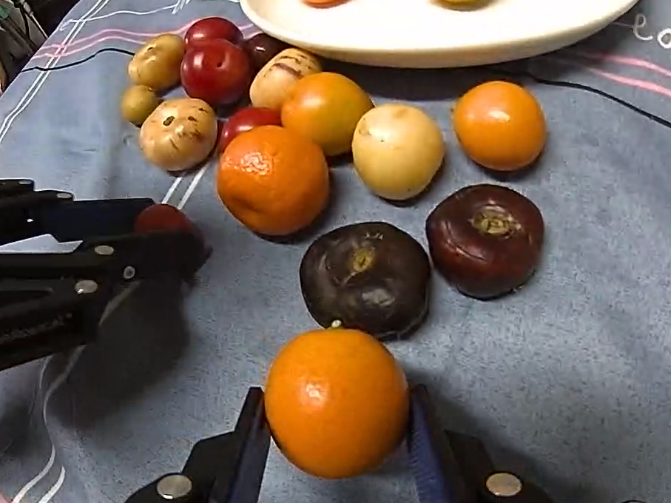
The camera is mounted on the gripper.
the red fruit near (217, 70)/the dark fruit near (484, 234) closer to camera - the dark fruit
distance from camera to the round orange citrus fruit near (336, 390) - 10.1 cm
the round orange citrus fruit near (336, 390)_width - 3.5 cm
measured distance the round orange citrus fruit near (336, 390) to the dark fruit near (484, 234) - 7.8 cm
